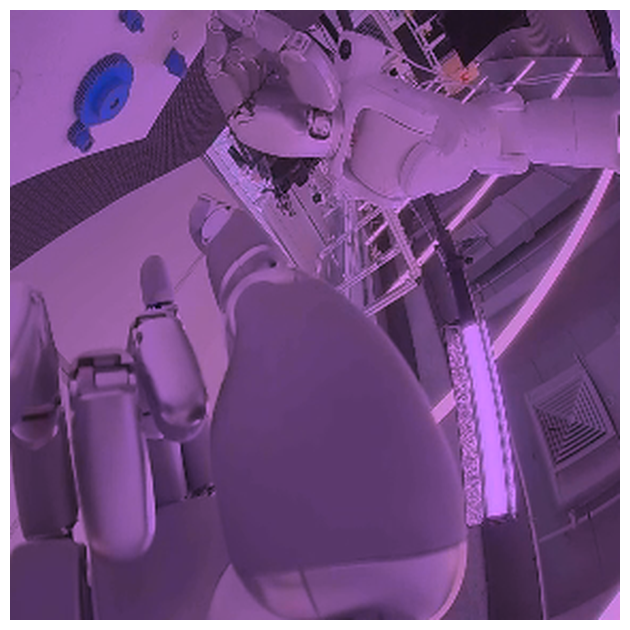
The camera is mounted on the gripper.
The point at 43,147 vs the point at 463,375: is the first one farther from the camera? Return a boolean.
false

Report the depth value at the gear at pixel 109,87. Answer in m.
roughly 0.174m

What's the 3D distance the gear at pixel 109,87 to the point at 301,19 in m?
roughly 0.487m

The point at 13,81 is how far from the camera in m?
roughly 0.089m

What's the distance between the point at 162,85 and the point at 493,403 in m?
roughly 0.784m

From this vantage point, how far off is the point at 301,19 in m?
roughly 0.491m

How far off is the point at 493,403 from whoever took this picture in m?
roughly 0.610m

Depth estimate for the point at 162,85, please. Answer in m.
roughly 0.282m

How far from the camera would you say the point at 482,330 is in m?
roughly 0.668m

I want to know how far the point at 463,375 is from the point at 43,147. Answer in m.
roughly 0.820m

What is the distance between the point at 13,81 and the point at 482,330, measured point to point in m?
roughly 0.844m

